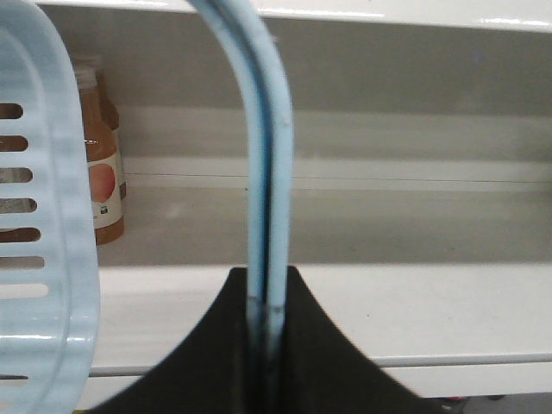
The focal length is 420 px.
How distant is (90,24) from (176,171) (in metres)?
0.233

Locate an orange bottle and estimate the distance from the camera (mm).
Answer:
(103, 172), 519 mm

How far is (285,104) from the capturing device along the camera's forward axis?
9.2 centimetres

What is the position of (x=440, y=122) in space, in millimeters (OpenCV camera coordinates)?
(257, -100, 638)

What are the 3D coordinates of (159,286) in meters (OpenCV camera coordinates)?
(-0.116, 0.104, 0.456)

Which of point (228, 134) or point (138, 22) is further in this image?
point (228, 134)

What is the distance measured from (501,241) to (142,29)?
21.33 inches

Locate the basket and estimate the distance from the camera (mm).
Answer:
(259, 172), 97 mm

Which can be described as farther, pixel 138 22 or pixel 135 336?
pixel 138 22

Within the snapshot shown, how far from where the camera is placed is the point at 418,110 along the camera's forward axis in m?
0.627

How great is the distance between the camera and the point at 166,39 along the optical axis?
0.568 meters

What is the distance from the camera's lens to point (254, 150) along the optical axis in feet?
0.316

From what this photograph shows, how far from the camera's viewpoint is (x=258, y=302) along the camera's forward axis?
0.318 feet

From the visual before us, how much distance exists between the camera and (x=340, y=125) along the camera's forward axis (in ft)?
2.070

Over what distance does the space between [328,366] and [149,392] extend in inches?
1.11

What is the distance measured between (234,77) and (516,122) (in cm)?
43.1

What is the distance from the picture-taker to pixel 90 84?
49.1cm

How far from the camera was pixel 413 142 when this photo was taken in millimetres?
650

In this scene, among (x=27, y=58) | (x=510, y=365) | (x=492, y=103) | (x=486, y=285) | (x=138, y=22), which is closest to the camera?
(x=27, y=58)
